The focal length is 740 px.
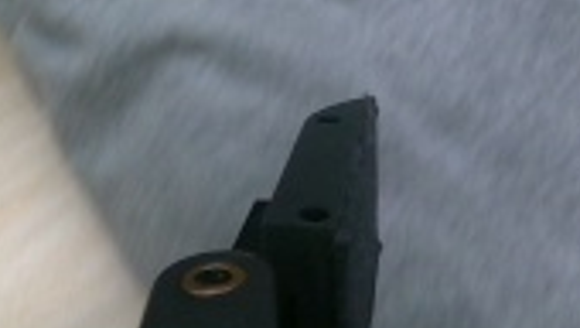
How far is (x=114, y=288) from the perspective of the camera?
6.66 inches

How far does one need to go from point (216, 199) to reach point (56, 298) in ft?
0.126

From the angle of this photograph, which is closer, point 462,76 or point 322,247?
point 322,247

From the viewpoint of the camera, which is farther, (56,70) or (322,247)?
(56,70)

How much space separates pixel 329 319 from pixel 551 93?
129mm

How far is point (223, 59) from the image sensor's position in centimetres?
18.1

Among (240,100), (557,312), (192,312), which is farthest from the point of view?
(240,100)

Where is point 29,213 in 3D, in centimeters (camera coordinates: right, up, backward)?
(-5.6, -1.1, -17.7)

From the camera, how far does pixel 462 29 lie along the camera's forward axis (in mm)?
191

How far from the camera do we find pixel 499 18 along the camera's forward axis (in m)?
0.194

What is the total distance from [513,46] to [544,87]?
1.4 centimetres

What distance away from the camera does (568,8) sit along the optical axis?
19.8cm

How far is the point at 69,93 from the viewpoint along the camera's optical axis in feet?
0.591

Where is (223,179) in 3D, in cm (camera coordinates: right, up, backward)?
(-1.4, -0.3, -17.0)

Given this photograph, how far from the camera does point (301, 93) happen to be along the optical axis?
0.585ft

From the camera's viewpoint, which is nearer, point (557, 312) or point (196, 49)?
point (557, 312)

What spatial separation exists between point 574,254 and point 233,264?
0.369ft

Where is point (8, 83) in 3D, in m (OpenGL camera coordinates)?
(-0.066, 0.020, -0.193)

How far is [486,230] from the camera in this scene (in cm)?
16.6

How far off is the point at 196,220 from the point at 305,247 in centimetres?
9.5

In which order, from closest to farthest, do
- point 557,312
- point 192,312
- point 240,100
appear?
point 192,312, point 557,312, point 240,100

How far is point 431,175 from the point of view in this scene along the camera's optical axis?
172 millimetres
